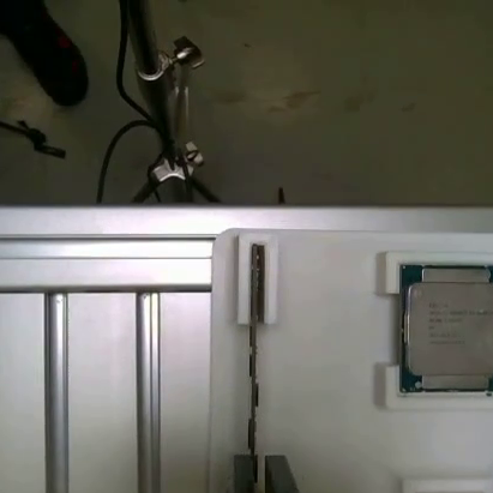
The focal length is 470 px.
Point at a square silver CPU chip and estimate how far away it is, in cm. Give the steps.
Position in the image: (454, 306)
Edge pixels: (455, 268), (455, 390)
Span in the image = 390 - 268 = 122 px
Actual span ≈ 5.0 cm
Depth = focal length * actual span / span in the image = 470 * 5.0 / 122 = 19.3 cm
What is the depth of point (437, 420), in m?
0.200
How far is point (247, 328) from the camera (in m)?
0.198
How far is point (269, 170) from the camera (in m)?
1.078
